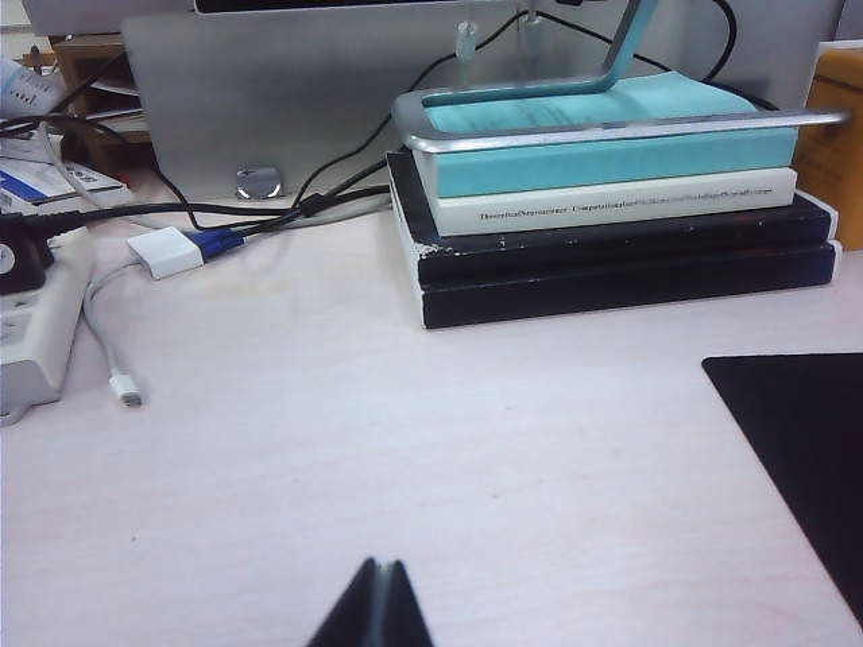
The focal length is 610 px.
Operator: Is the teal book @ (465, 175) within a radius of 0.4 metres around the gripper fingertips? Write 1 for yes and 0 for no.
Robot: 1
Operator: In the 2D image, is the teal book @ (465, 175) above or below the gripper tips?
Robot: above
